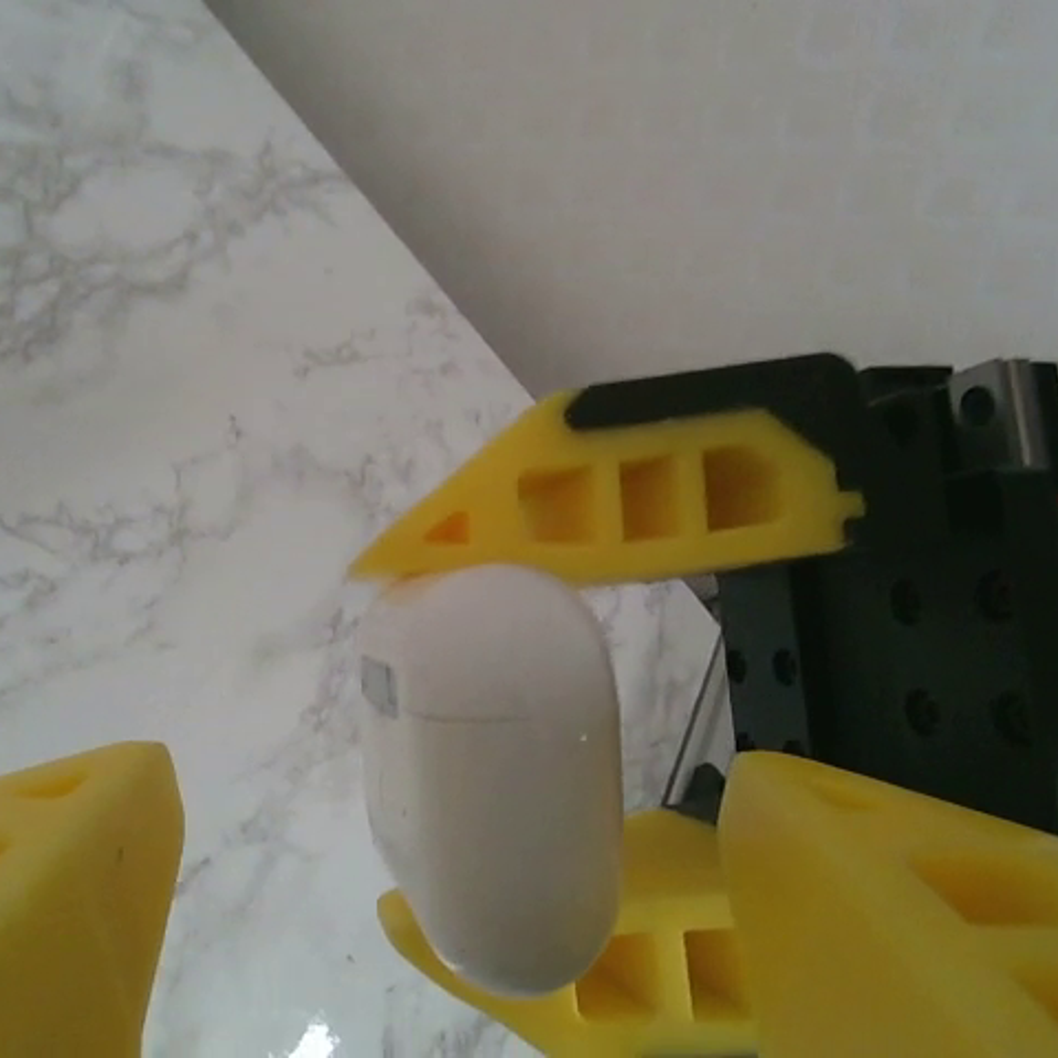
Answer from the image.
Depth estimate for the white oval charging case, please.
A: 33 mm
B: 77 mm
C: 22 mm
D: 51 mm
B

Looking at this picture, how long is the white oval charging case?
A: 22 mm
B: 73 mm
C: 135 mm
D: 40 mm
D

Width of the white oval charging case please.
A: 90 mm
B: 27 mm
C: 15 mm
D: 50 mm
B

